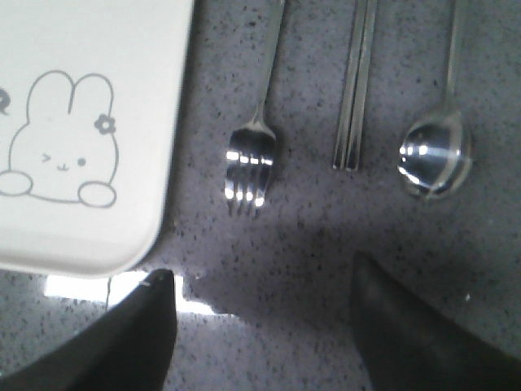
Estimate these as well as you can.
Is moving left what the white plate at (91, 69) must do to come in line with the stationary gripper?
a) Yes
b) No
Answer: b
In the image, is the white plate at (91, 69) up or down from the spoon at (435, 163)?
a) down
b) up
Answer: b
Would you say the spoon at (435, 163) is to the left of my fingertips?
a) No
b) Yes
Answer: a
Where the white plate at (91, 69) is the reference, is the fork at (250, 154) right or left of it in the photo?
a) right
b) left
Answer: a
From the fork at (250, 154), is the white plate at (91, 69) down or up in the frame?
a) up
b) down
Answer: a
